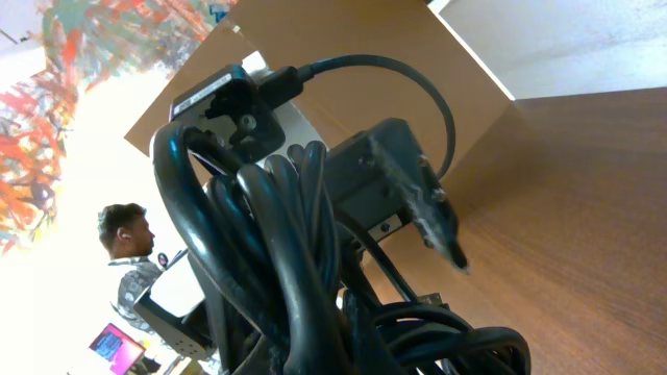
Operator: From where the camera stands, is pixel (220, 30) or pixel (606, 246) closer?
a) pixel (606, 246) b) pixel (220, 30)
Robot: a) pixel (606, 246)
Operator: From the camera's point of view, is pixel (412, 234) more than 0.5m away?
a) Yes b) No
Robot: a) Yes
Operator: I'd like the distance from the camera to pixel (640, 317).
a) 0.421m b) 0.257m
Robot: a) 0.421m
